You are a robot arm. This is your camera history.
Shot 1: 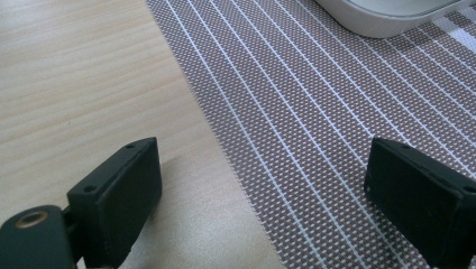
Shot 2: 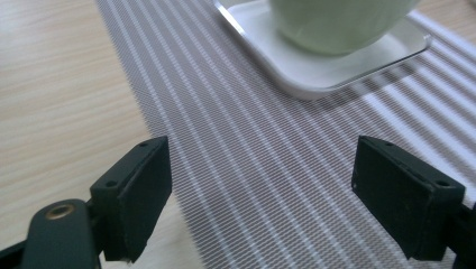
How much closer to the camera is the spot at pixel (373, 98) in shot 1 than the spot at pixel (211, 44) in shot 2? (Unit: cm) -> 8.9 cm
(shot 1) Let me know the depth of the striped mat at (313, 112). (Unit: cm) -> 11.8 cm
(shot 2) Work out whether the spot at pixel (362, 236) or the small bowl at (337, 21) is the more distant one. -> the small bowl at (337, 21)
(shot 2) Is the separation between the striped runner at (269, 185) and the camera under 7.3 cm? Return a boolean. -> false
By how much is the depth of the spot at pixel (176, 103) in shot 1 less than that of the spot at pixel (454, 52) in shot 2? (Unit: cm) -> 10.7 cm
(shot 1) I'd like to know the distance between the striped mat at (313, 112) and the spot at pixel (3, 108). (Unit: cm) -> 15.2 cm
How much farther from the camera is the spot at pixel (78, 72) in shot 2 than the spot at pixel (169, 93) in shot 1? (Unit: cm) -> 6.0 cm
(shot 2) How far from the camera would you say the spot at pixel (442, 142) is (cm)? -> 16.7 cm
